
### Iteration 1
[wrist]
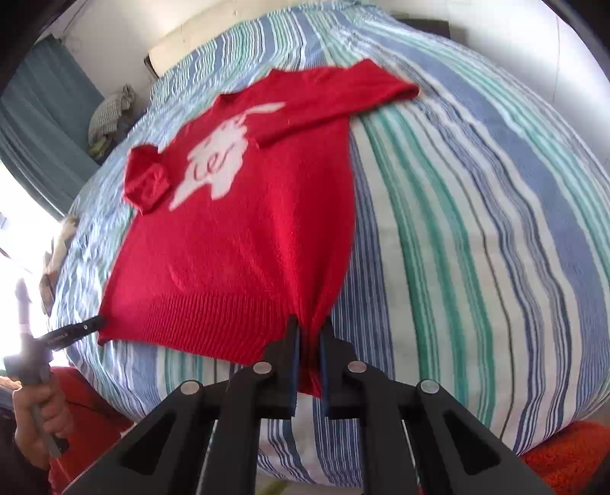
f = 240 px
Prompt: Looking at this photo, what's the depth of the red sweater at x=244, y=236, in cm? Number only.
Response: 18.5

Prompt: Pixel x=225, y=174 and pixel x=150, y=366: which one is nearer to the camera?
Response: pixel x=150, y=366

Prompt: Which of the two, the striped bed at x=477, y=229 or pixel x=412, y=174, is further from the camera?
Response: pixel x=412, y=174

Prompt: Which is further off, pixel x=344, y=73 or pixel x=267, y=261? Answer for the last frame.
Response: pixel x=344, y=73


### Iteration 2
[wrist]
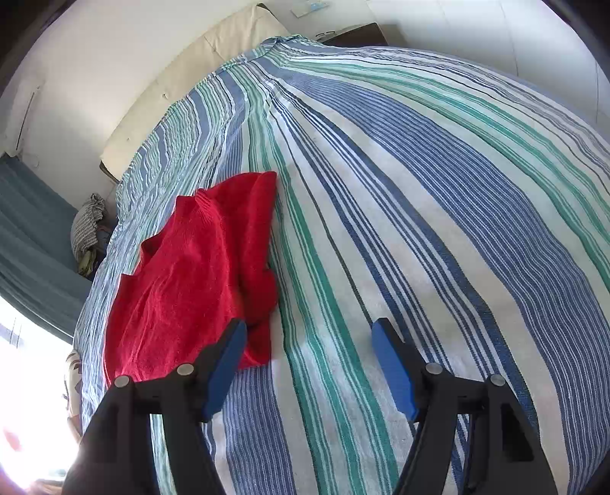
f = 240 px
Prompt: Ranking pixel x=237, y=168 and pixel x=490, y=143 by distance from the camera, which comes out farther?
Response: pixel x=237, y=168

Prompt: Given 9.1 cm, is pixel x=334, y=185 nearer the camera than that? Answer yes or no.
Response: no


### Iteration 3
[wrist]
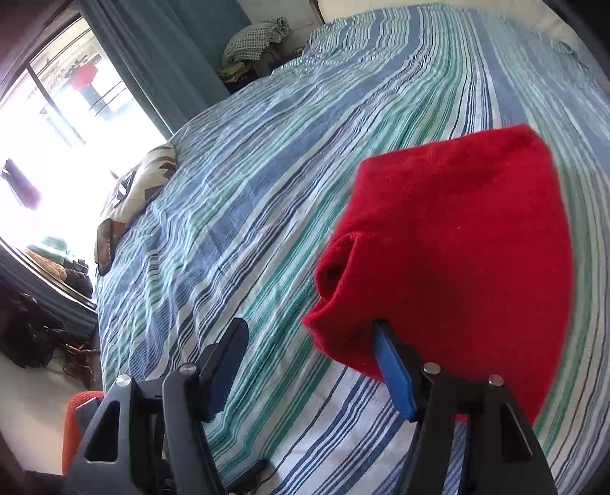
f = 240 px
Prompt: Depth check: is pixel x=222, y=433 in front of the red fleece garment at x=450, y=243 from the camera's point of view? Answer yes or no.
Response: no

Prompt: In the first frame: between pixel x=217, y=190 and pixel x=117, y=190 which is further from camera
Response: pixel x=117, y=190

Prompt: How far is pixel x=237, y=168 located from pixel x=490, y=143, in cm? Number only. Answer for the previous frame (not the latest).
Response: 31.0

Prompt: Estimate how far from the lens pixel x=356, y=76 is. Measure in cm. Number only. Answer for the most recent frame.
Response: 47.1

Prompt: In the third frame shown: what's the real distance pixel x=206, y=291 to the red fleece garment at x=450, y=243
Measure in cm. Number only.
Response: 24.0

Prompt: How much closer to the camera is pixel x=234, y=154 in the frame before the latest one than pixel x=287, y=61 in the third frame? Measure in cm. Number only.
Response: 101.0

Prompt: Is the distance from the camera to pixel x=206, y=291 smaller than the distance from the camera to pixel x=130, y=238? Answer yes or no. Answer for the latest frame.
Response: yes

